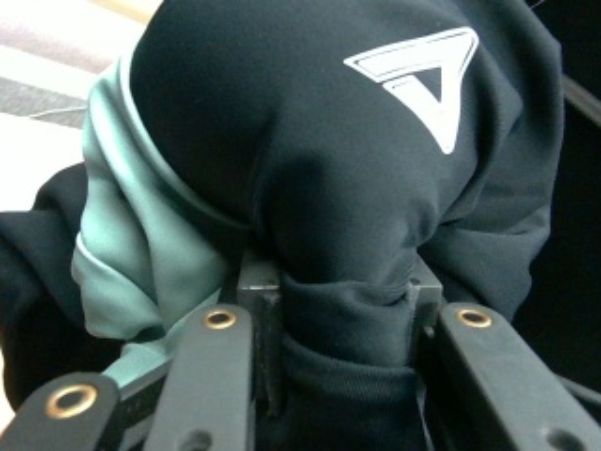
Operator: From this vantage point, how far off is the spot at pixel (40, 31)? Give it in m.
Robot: 1.286 meters
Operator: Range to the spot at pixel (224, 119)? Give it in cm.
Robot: 8.2 centimeters
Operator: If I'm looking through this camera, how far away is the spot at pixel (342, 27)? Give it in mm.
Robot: 79 millimeters
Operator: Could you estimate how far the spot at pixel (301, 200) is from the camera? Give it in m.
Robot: 0.075 meters
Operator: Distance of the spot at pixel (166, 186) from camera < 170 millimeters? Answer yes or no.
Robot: Yes
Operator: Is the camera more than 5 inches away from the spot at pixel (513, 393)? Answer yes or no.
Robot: No
